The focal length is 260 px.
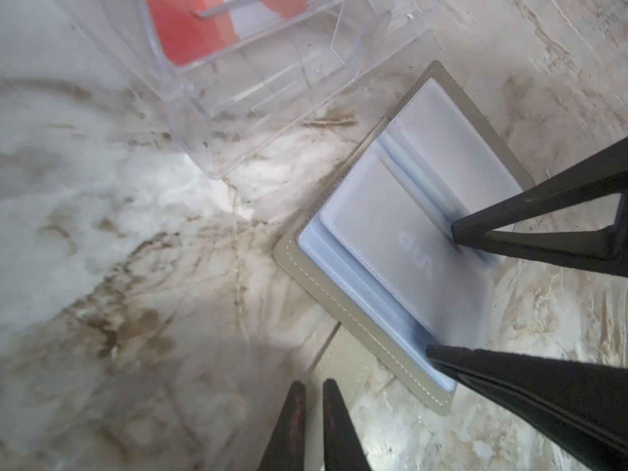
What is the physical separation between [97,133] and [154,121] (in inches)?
0.75

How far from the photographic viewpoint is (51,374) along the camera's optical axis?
0.243 ft

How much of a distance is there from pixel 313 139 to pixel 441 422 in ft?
0.450

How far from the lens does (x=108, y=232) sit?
0.290 feet

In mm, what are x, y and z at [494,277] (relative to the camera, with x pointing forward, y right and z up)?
(156, 106, -23)

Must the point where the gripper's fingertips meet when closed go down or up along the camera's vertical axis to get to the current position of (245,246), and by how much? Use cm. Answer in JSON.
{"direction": "up", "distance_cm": 4.9}

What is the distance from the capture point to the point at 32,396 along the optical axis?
0.235ft

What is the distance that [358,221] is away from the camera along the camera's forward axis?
0.119m

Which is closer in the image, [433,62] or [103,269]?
[103,269]

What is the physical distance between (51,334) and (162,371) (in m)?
0.032

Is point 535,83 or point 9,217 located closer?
point 9,217

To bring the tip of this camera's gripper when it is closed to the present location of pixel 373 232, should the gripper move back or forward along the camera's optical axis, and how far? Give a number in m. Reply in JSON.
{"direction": "forward", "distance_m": 0.026}

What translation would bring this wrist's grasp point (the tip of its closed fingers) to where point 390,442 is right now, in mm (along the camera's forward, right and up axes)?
(13, 31, -26)

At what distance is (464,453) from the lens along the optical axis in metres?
0.119

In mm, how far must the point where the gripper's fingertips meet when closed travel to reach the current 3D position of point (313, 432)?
15

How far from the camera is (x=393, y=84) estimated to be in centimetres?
16.4

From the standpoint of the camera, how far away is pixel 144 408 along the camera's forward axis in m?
0.080

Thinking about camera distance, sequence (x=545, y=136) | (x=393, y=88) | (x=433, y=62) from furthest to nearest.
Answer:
(x=545, y=136), (x=433, y=62), (x=393, y=88)

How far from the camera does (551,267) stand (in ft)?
0.595

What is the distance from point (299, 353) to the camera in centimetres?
10.1

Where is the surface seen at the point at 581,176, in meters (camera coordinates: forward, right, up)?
(0.098, 0.098, 0.020)

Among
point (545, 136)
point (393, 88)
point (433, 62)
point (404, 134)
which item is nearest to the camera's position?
point (404, 134)

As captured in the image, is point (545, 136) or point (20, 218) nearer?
point (20, 218)

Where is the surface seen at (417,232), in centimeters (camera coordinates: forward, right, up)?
(13.1, 5.1, 0.1)

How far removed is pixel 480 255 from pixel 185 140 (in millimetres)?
161

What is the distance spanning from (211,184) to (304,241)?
43mm

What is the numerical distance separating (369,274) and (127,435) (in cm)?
9.7
